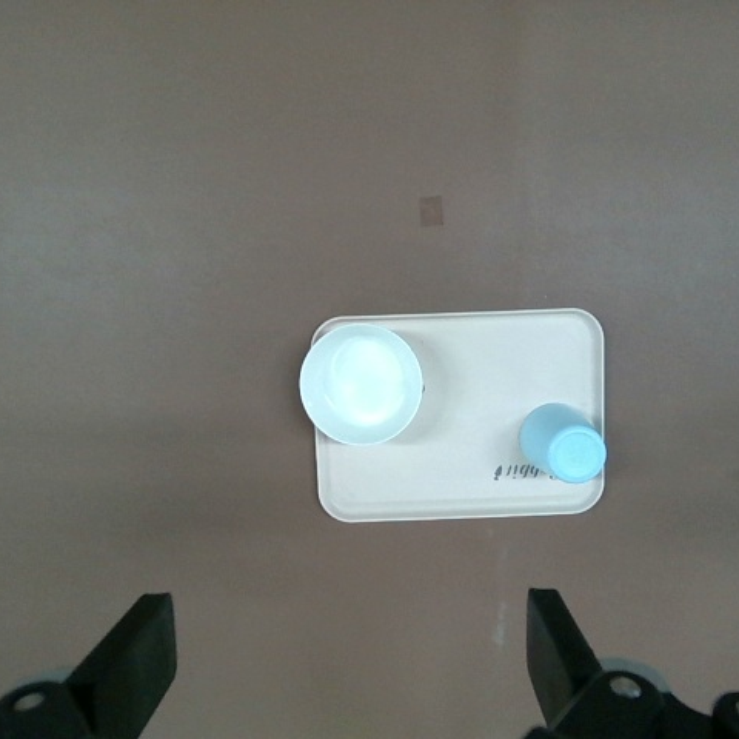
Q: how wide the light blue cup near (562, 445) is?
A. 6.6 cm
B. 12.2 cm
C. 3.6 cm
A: A.
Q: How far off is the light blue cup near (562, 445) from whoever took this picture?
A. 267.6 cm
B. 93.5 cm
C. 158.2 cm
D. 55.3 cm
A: D.
